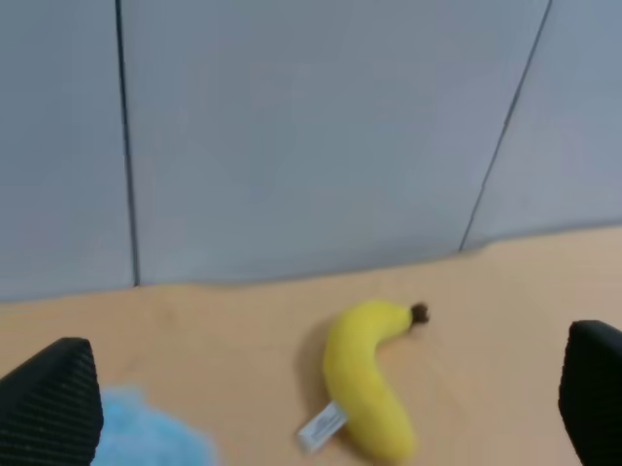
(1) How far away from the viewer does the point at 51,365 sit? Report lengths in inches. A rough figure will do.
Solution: 4 inches
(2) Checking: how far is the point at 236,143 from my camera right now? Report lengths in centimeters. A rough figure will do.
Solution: 53 centimeters
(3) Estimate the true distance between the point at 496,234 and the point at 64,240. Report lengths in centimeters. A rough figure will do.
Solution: 51 centimeters
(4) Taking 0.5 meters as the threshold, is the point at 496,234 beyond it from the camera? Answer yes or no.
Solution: yes
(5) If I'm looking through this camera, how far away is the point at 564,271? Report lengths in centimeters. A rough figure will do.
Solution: 73 centimeters
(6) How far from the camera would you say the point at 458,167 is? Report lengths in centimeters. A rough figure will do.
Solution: 65 centimeters
